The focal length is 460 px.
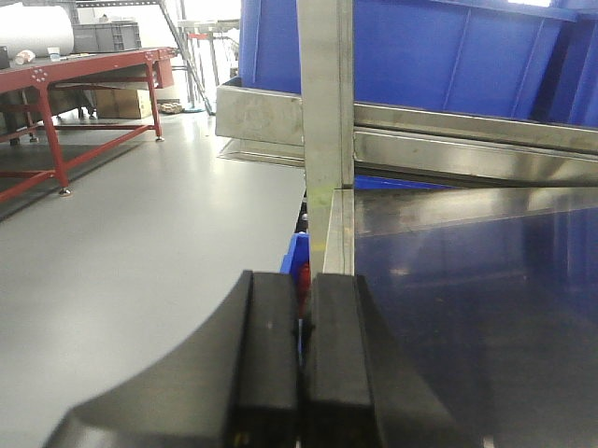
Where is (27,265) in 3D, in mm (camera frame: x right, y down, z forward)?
(-1011, 241, 1804)

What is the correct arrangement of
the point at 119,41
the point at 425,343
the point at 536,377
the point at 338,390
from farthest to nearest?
the point at 119,41, the point at 425,343, the point at 536,377, the point at 338,390

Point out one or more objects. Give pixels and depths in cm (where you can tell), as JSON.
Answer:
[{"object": "red bench", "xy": [55, 84]}, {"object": "steel post", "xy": [327, 113], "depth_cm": 57.4}]

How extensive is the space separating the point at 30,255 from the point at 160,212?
56.8 centimetres

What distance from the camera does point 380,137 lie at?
589 millimetres

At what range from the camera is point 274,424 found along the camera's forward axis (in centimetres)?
7.4

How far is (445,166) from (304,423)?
0.56 m

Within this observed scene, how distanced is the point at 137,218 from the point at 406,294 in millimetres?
1979

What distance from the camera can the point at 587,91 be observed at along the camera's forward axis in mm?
625

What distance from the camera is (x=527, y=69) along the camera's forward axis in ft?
2.18

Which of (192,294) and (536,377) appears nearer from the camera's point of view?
(536,377)

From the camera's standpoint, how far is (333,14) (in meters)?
0.53

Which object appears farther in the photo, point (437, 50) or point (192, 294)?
point (192, 294)

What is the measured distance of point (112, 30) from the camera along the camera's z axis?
2.72 meters

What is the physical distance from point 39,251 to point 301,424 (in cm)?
210.5

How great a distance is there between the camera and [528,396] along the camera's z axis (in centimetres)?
28.6

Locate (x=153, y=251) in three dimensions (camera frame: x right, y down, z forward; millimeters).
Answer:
(-538, 192, 1851)

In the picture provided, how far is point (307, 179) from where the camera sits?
0.61 meters
